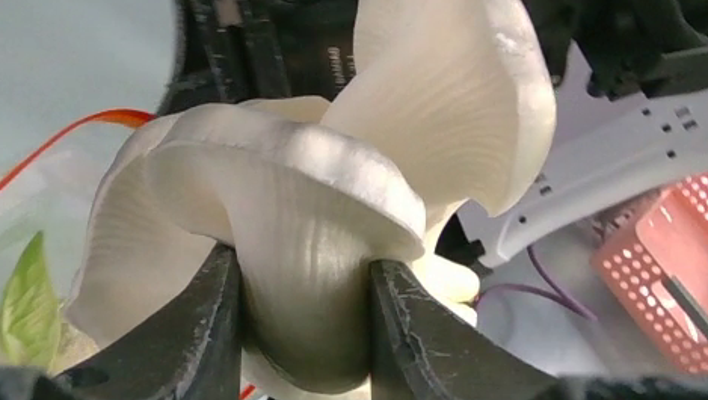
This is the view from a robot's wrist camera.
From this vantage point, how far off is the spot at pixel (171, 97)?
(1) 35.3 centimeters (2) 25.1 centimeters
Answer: (2)
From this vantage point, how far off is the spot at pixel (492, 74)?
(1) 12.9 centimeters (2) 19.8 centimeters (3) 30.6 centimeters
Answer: (1)
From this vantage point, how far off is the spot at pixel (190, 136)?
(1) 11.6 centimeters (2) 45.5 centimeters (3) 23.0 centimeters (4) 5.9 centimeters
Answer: (1)
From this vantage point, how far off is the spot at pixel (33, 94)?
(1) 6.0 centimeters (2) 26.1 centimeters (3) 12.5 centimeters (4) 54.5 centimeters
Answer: (4)
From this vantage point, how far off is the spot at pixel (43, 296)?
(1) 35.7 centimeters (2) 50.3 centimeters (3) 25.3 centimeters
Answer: (1)
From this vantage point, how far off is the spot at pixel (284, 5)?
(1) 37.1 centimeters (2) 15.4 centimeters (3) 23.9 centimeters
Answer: (3)
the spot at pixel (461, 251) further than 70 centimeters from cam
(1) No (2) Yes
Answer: (1)
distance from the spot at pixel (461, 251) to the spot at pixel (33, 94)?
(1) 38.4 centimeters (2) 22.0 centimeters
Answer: (1)
